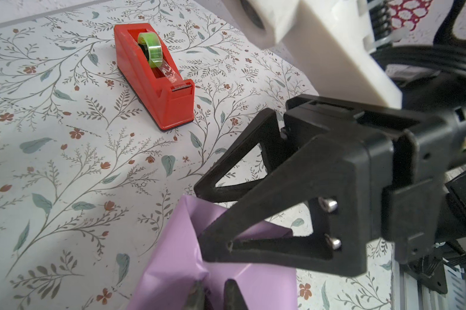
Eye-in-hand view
Q: With respect to the gripper, is the red tape dispenser at column 157, row 83 located on the left or on the right? Reply in plain English.
A: With the gripper as reference, the red tape dispenser at column 157, row 83 sits to the left.
Q: For a straight-on approach to the folded paper at column 270, row 298, what lateral and vertical repositioning does the gripper need first (inches)? Reply in plain English.
A: To aim the arm at the folded paper at column 270, row 298, jog it 1.1 inches to the right and 0.4 inches down.
Q: vertical distance from gripper axis to the red tape dispenser at column 157, row 83 (end-effector frame) (inches)? Reply in plain English.
A: Measured in the wrist cam image, the red tape dispenser at column 157, row 83's vertical distance from the end effector's aim line is 2.8 inches up.
Q: How far must I push the gripper forward so the fingertips line up with the red tape dispenser at column 157, row 83 (inches)? Reply in plain English.
A: The remaining forward travel before the fingers are even with the red tape dispenser at column 157, row 83 is 9.7 inches.
